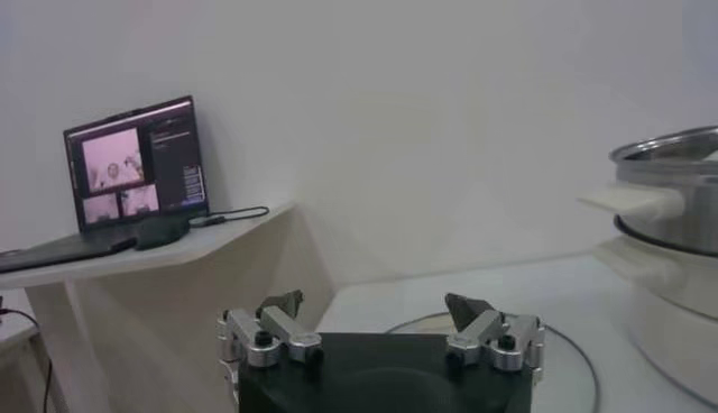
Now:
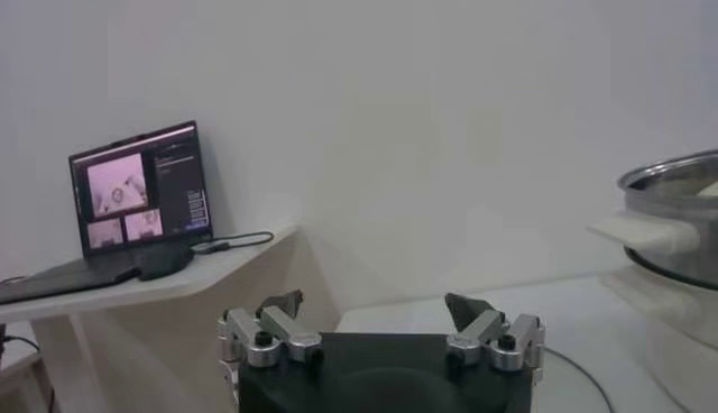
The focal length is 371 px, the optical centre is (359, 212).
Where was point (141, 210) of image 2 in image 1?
[137, 185]
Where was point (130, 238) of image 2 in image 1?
[126, 213]
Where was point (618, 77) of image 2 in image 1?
[617, 57]
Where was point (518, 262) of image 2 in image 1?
[512, 240]
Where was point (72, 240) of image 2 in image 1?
[67, 216]
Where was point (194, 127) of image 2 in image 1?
[191, 102]
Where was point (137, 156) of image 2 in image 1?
[133, 131]
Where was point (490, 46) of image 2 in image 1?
[490, 23]
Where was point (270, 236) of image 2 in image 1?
[266, 210]
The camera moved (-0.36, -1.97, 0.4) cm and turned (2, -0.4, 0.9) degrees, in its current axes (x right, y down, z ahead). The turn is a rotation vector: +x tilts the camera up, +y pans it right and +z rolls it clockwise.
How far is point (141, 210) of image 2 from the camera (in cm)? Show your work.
Same point in image 1: (137, 185)
Lens distortion: small
Without the rotation = (137, 185) rotated by (-2, 0.4, -0.9) degrees = (141, 202)
Shift in y = 202 − 210 = -8 px, too small to triangulate
Depth ≈ 85.7 cm
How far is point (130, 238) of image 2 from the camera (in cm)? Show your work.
Same point in image 1: (126, 213)
Lens distortion: small
Without the rotation = (126, 213) rotated by (-2, 0.4, -0.9) degrees = (130, 230)
Shift in y = 230 − 238 = -8 px, too small to triangulate
Depth ≈ 86.3 cm
